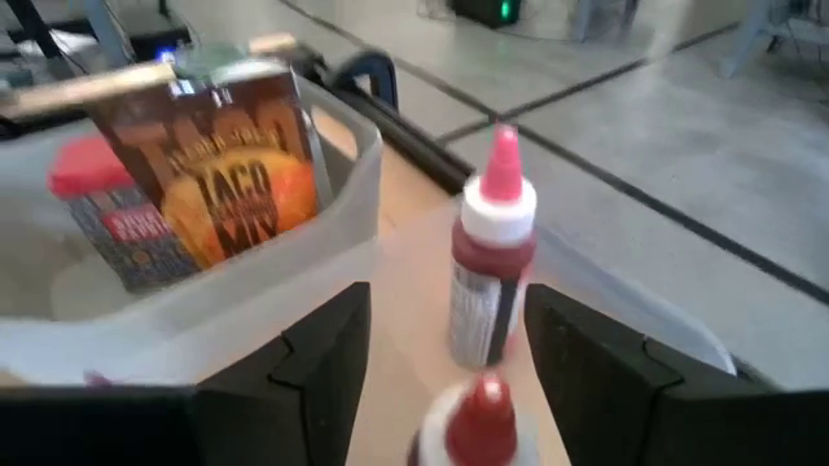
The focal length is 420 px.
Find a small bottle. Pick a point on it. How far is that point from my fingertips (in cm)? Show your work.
Where the fingertips would meet: pixel (453, 301), depth ~ 10.9 cm
Small bottle: pixel (494, 237), depth ~ 15.5 cm
Forward = object depth - fingertip depth = 15.5 - 10.9 = 4.6 cm
Right of the fingertips ~ 1.9 cm
Down from the fingertips ~ -1.6 cm
Distance = sqrt(forward**2 + right**2 + down**2) = sqrt(4.6**2 + 1.9**2 + (-1.6)**2) = 5.2 cm
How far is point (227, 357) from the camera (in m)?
0.22
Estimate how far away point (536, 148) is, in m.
1.91
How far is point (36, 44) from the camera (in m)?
2.45
